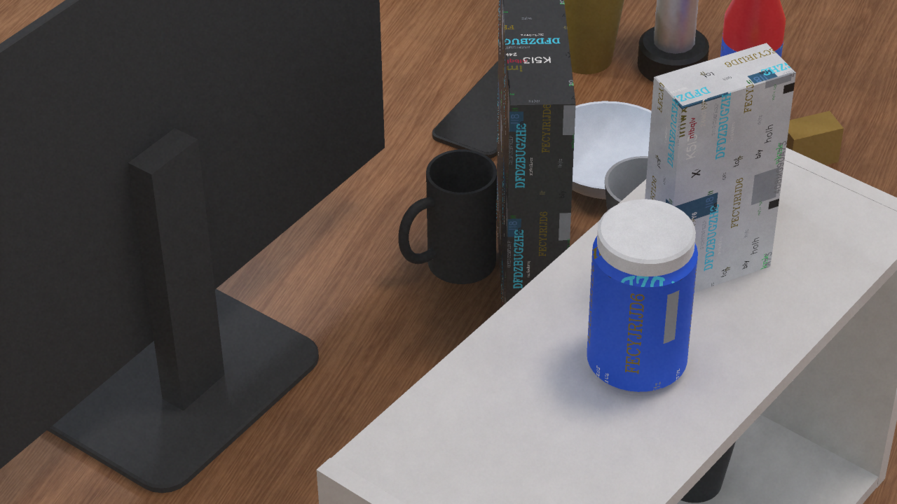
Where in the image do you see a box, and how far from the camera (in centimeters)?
(723, 156), 141.3 centimeters

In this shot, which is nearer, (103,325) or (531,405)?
(531,405)

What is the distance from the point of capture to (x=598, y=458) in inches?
54.03

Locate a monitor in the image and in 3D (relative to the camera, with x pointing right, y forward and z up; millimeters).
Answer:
[165,213], at (-229, 1659, 31)

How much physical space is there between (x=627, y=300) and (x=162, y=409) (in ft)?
1.939

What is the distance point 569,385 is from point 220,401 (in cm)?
48.2

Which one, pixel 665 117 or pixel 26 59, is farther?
pixel 26 59

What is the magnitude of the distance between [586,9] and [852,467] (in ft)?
1.978

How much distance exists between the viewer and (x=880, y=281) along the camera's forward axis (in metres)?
1.509

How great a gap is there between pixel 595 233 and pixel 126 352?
1.454ft

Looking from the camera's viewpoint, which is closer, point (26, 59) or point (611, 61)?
point (26, 59)

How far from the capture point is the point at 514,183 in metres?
1.710

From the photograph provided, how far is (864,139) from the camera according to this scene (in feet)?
6.868

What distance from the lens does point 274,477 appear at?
1.756 metres

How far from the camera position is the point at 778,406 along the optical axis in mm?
1768

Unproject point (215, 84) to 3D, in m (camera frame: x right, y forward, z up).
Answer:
(-0.192, 1.691, 0.138)

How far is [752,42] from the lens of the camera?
2.000 m

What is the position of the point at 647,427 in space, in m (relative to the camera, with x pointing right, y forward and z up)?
(0.135, 1.393, -0.119)

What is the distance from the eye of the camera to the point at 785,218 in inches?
61.15
